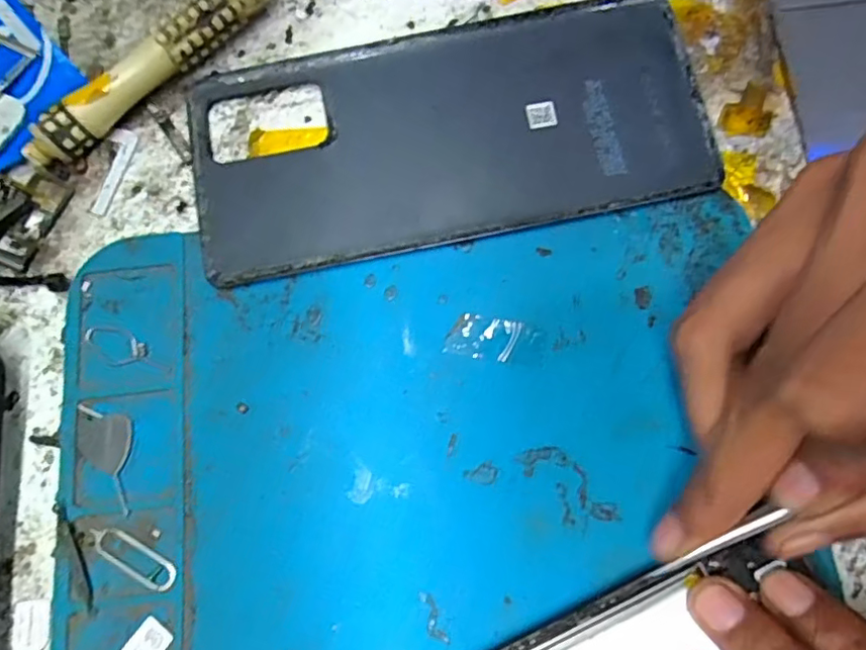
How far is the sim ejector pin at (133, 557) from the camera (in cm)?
15.1
